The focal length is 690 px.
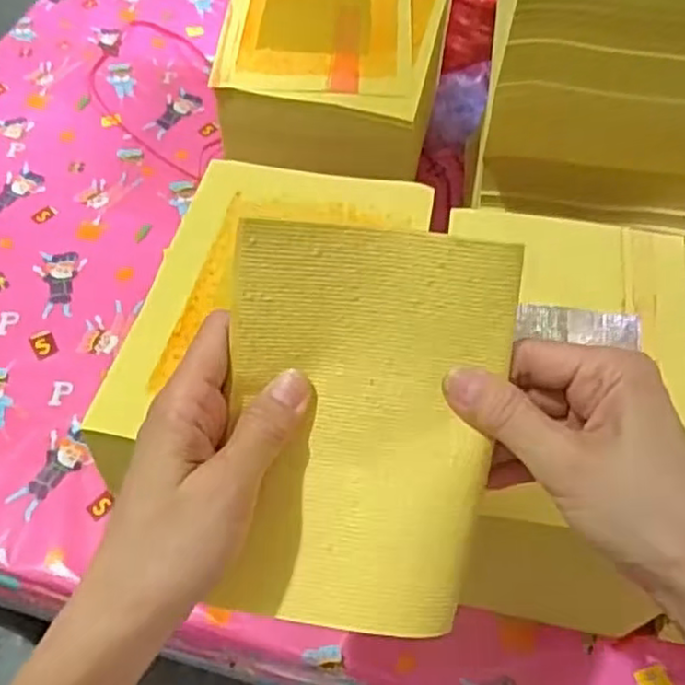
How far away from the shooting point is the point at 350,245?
0.28 meters

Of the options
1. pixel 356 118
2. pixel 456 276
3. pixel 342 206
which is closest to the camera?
pixel 456 276

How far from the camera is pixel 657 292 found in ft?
1.49

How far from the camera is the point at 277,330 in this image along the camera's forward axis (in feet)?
0.92

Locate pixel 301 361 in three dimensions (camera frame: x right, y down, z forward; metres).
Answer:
(-0.017, 0.008, 0.287)

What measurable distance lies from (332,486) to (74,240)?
1.510 ft

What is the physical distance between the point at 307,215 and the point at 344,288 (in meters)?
0.20

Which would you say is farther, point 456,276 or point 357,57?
point 357,57

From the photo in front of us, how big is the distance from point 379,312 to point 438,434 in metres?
0.06

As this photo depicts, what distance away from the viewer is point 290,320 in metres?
0.28

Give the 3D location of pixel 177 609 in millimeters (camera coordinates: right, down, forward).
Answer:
(-59, 96, 248)

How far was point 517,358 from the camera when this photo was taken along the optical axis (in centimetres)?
28.6

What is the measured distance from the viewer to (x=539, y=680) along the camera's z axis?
1.454ft

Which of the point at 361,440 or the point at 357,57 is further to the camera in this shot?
the point at 357,57

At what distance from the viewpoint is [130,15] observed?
851 millimetres

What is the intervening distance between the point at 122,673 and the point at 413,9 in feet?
1.80

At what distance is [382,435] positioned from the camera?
0.29 metres

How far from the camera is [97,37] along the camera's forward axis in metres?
0.82

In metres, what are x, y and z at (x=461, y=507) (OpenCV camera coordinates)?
(0.049, 0.067, 0.282)

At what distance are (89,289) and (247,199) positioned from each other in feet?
0.71

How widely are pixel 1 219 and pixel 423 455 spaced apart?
0.54m

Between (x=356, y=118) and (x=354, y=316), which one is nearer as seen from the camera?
(x=354, y=316)

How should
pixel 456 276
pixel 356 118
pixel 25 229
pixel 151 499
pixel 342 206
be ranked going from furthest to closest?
pixel 25 229
pixel 356 118
pixel 342 206
pixel 456 276
pixel 151 499
